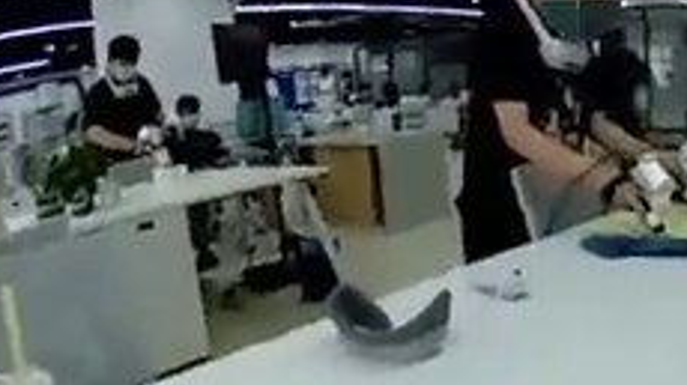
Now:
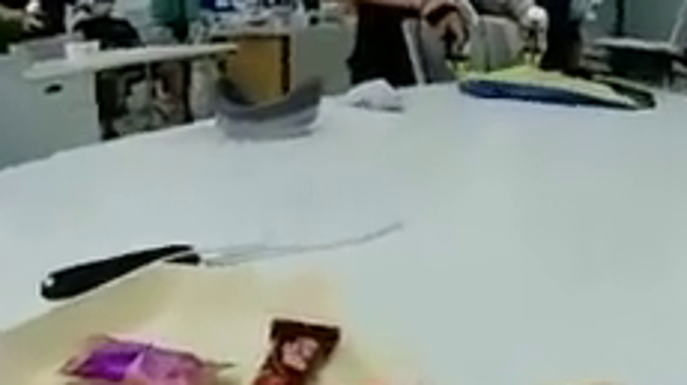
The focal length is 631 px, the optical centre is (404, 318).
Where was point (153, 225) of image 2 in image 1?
out of view
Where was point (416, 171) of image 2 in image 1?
out of view
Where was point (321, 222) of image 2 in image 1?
out of view
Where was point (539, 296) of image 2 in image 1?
out of view
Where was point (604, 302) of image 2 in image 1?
out of view
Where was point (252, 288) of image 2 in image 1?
out of view
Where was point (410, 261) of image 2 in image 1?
out of view
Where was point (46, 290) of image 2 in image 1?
out of view
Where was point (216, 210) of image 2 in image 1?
out of view
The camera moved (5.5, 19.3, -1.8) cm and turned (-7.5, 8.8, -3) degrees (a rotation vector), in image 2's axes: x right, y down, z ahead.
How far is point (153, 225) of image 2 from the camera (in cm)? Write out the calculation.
In image 1: out of view, so can't triangulate
Depth by eye ≈ 53.6 cm
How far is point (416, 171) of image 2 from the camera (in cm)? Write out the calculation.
In image 1: out of view, so can't triangulate
Depth by eye ≈ 69.4 cm
